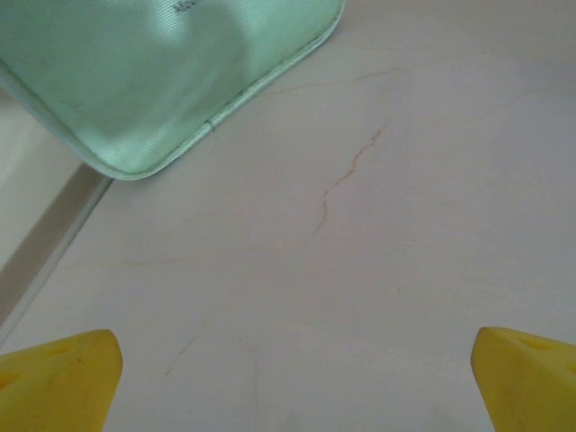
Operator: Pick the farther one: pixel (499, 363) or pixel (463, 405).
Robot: Probably pixel (463, 405).
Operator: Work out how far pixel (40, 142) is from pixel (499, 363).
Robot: It comes to 14.2 in.
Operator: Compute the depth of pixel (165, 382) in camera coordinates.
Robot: Maybe 7.2 in.
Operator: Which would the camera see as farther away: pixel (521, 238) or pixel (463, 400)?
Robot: Pixel (521, 238) is further away.
